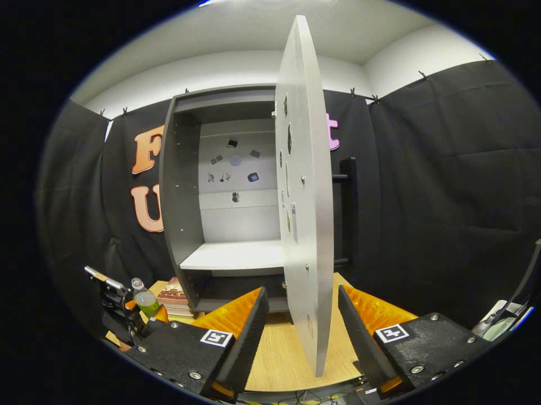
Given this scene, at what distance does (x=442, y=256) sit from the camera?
0.586 meters

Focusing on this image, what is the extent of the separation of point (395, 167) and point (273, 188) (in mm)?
753

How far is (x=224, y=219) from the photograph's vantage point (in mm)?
734

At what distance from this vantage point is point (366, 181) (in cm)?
94.5

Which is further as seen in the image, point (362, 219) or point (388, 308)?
point (362, 219)

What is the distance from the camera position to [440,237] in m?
0.608

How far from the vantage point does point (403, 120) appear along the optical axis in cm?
76.5

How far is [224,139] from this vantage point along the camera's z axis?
0.717m

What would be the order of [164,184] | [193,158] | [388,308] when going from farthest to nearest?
1. [193,158]
2. [164,184]
3. [388,308]

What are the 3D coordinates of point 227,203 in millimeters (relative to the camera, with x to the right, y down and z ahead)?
(-178, 3, 733)

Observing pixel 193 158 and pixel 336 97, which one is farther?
pixel 336 97

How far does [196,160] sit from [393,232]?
1.133 m

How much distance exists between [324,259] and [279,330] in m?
0.581

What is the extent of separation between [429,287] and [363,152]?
3.335 feet

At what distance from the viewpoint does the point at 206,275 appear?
0.688 metres

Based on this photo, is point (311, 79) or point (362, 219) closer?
point (311, 79)

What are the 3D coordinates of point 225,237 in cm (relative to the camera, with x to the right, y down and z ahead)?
(-19.6, 16.7, 74.2)

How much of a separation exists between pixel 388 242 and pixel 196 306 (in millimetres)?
1090

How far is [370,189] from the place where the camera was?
948mm

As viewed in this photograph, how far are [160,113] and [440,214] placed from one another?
1.705 meters

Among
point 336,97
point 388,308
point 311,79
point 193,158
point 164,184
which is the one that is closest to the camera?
point 388,308

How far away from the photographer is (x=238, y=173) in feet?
2.412

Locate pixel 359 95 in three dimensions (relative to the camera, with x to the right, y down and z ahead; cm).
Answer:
(58.4, -87.0, 95.0)
